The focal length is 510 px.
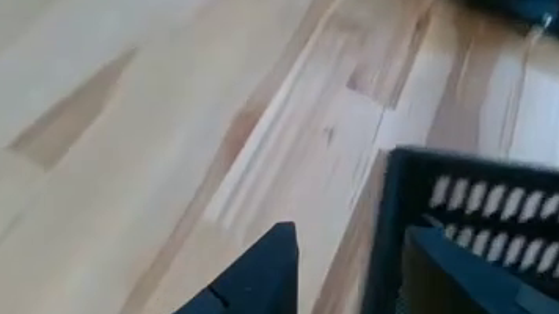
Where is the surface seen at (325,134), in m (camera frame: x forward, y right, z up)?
(0.379, 0.035, 0.017)

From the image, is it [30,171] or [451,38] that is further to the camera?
[451,38]

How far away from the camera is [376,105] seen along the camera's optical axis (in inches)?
15.87

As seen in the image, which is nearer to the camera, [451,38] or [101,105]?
[101,105]

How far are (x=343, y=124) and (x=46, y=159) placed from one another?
205 millimetres

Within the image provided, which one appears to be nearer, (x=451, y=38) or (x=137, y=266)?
(x=137, y=266)

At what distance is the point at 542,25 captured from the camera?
47.9cm

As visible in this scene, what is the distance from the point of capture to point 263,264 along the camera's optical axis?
0.271 feet

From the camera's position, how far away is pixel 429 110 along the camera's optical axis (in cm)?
41.2

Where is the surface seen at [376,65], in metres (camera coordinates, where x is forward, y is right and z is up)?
(0.424, 0.081, 0.077)

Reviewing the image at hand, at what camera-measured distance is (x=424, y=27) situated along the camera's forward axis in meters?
0.460

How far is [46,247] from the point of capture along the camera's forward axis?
0.298m

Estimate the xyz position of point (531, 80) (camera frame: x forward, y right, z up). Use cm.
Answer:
(45.7, 23.2, 7.0)

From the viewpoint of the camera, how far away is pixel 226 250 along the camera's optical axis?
32.0cm

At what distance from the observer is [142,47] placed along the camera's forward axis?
38.1cm

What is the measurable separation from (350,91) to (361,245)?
0.128m

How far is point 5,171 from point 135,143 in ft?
0.256

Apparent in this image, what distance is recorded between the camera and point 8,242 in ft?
0.968

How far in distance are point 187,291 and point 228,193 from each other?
6.9 centimetres

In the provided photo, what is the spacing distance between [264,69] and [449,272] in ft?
1.090

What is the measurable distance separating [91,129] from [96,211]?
2.29 inches

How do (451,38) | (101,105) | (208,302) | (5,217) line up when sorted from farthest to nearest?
(451,38), (101,105), (5,217), (208,302)

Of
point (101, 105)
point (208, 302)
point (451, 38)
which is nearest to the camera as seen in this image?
point (208, 302)
